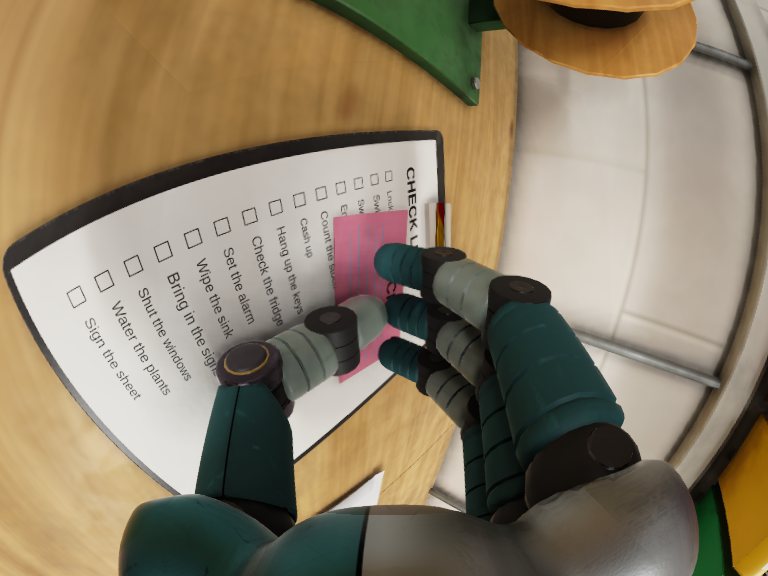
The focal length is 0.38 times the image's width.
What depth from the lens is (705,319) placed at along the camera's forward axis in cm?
24.3

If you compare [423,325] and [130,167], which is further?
[423,325]

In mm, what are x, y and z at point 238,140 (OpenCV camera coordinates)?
(-71, -72, 116)

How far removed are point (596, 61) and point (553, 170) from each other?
0.899 ft

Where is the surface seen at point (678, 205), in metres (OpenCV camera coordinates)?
(0.438, -0.123, 0.257)

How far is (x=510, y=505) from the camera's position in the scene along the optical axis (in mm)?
67

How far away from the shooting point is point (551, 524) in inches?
1.27

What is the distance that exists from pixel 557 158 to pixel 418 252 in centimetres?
38.3

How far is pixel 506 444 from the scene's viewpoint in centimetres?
8.7

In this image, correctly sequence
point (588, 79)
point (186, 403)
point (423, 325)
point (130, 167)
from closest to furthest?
1. point (130, 167)
2. point (186, 403)
3. point (423, 325)
4. point (588, 79)

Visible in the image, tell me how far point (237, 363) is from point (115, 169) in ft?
0.339

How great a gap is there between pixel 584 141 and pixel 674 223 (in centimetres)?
19.2

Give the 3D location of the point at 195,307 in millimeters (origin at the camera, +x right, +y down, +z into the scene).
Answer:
(-91, 9, 119)

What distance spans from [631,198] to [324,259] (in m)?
0.447

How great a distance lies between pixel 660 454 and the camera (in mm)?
287

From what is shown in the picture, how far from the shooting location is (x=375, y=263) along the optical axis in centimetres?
17.8

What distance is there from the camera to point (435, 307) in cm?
17.8

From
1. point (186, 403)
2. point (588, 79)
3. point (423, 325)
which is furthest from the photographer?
point (588, 79)

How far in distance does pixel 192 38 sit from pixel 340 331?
170 mm

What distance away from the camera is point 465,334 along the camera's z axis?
0.150 metres

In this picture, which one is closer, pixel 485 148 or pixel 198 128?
pixel 198 128

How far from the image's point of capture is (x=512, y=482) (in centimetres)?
7.3
